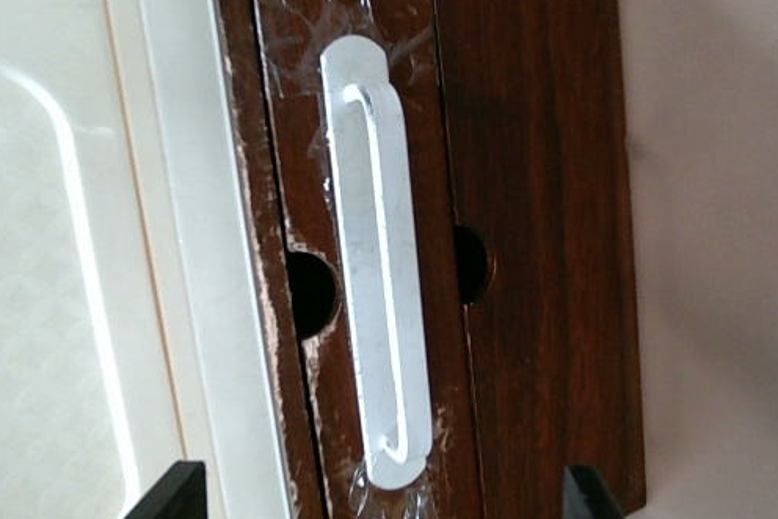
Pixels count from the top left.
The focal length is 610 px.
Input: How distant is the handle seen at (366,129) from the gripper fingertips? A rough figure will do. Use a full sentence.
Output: The gap from the gripper tips to the handle is around 15 centimeters.
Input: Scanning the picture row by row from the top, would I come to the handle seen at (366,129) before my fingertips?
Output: Yes.
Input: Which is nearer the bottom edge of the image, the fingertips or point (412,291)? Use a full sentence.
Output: The fingertips are closer to the bottom edge than point (412,291).
